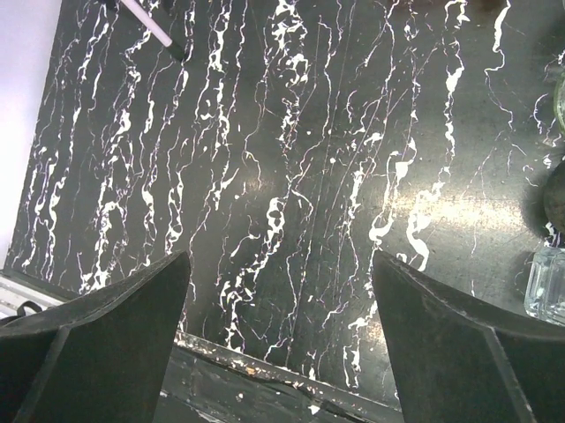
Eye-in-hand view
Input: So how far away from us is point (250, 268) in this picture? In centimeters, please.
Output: roughly 44.3cm
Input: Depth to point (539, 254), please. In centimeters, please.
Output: roughly 31.9cm
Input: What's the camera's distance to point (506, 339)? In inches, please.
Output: roughly 2.4in
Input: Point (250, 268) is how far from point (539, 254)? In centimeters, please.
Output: roughly 30.9cm
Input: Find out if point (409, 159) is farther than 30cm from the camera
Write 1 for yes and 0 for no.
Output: 1
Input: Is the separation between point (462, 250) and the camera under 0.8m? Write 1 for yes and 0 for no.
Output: 1
